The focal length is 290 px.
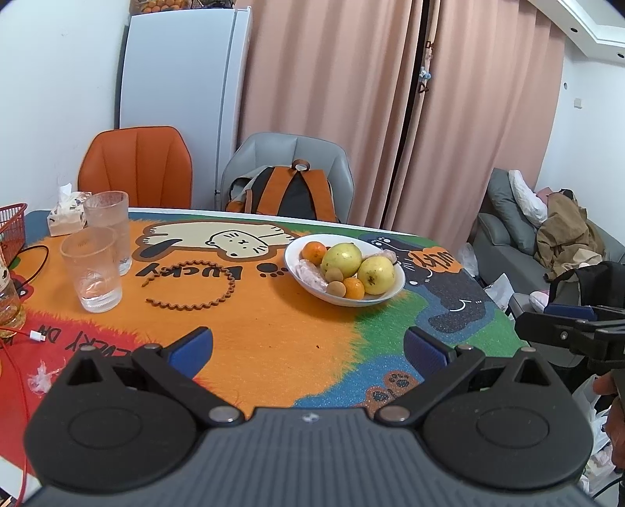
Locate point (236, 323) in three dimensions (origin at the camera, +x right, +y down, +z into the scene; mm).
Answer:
(-97, 85, 372)

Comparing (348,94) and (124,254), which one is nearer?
(124,254)

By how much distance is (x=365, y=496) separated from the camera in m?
0.037

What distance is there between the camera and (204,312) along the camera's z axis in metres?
0.377

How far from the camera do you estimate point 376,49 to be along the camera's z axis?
1.337 metres

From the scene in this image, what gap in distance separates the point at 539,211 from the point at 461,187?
0.668 m

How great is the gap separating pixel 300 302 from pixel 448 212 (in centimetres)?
187.2

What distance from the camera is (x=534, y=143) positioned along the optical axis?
1.754m

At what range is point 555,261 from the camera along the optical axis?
1.517 meters

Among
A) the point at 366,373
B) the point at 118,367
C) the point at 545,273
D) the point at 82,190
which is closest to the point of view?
the point at 118,367

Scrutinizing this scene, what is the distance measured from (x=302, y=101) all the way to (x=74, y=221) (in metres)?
1.393

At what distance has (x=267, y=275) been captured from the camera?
0.480 m

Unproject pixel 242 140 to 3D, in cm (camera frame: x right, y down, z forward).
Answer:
(-38.4, -68.5, 154.2)

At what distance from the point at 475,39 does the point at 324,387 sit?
7.210 ft

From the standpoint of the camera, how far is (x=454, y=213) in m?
1.954

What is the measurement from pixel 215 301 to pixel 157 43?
1.157m

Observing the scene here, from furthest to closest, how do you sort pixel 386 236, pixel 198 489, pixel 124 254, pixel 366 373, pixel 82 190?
pixel 82 190, pixel 386 236, pixel 124 254, pixel 366 373, pixel 198 489

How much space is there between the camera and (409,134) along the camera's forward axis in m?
1.615

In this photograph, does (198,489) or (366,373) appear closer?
(198,489)

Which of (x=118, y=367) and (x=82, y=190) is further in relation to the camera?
(x=82, y=190)

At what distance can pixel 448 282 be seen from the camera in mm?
561

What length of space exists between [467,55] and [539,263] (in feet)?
5.003

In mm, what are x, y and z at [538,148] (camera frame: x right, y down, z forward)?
(1987, -959, 1791)
